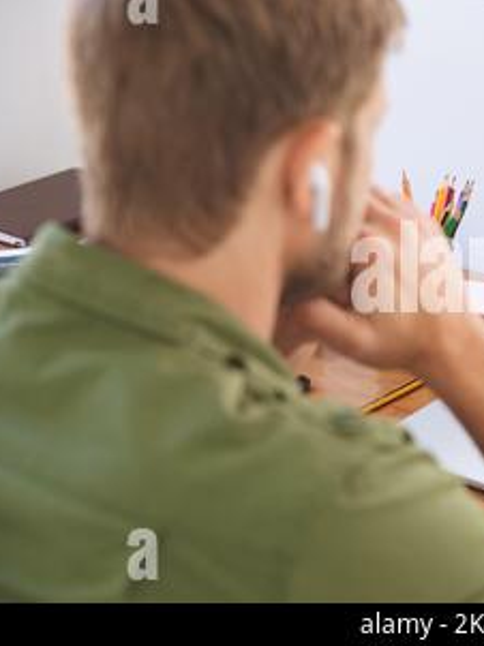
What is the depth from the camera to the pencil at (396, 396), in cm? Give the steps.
Opposite edges: (363, 411), (420, 381)
Real size parallel to the image plane ≈ 7.2 cm
Size in pixels = sqrt((420 - 363)^2 + (411 - 381)^2) = 64 px
Focal length ≈ 1530 px
Depth = focal length * real size / size in pixels = 1530 * 7.2 / 64 = 172.1 cm
